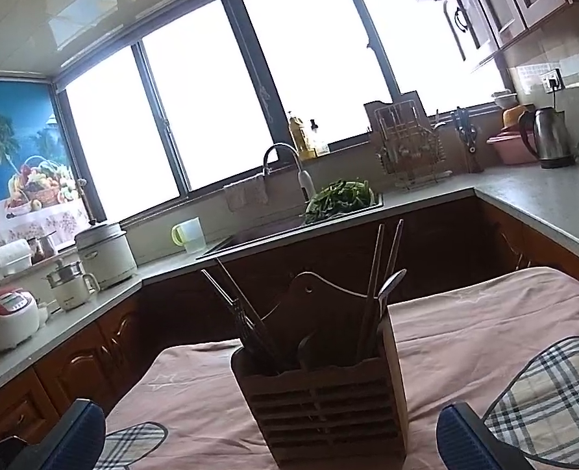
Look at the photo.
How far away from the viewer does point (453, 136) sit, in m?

Somewhere near 1.64 m.

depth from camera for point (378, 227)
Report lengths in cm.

Its depth is about 141 cm.

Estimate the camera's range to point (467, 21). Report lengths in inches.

55 in from the camera.

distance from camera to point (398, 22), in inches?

Estimated at 75 in.

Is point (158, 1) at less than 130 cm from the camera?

nope

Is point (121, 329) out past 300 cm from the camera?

nope

